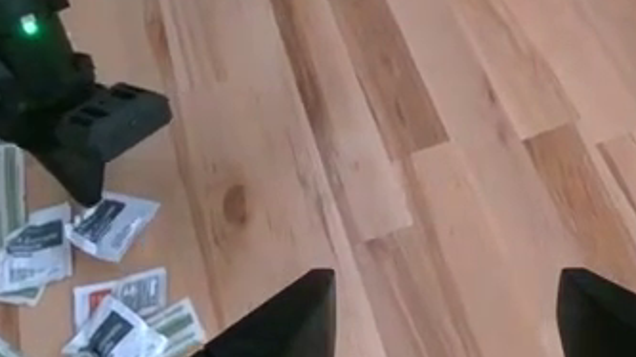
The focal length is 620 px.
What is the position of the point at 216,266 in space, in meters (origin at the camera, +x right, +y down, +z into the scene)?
(-0.064, 0.057, 0.413)

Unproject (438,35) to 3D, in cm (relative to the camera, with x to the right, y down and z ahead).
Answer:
(9.2, -10.8, 46.0)

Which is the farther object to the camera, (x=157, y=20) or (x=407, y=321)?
(x=157, y=20)

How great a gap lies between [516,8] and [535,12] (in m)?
0.01

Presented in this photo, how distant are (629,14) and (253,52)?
28.5 centimetres

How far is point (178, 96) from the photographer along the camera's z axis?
0.49 meters

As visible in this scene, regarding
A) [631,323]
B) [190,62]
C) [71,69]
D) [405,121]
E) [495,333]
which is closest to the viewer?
[631,323]

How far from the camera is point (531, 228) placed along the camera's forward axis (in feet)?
1.23

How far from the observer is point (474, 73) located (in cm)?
43.8

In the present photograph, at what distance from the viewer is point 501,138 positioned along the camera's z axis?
40.9 cm

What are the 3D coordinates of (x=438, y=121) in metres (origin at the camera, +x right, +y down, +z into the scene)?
(0.085, -0.040, 0.426)

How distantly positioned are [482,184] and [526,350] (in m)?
0.11

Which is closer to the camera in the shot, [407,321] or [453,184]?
[407,321]

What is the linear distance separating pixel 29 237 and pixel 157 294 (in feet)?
0.35

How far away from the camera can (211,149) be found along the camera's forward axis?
17.96 inches

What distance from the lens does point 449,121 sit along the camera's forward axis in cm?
42.4

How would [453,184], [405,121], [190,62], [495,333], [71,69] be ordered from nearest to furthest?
[495,333]
[71,69]
[453,184]
[405,121]
[190,62]

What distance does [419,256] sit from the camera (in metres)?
0.38

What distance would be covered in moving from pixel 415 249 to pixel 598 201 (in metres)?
0.12

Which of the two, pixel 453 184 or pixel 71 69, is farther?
pixel 453 184

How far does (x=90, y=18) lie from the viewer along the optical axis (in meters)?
0.55

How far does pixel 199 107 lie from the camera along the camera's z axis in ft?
1.57

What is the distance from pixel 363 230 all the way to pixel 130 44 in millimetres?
258
